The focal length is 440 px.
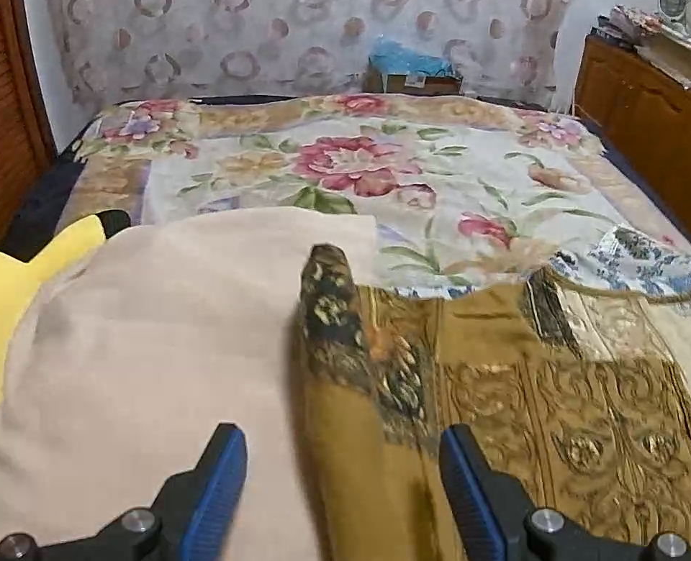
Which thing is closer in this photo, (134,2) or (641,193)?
(641,193)

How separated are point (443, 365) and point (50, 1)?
205.3cm

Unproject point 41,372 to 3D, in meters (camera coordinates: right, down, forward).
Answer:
(-0.120, 0.033, 0.142)

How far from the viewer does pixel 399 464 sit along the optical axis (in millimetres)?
127

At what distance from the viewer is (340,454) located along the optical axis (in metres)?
0.109

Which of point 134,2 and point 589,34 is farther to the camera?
point 589,34

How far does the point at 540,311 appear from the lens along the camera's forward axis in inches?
8.21

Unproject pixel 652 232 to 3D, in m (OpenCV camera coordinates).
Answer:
(0.674, -0.122, 0.806)

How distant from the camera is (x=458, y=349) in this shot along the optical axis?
0.184m

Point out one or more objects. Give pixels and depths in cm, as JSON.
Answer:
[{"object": "beige pillow", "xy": [155, 390], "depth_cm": 13.7}]

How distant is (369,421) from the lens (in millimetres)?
115

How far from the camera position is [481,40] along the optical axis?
64.92 inches

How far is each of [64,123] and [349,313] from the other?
6.945ft

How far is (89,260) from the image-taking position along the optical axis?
0.191m

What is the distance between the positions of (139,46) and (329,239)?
1.823 metres

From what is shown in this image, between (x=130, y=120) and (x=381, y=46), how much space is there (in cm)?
111.7

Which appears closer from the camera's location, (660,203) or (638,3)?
(660,203)

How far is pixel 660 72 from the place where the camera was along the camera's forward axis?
1.266 m
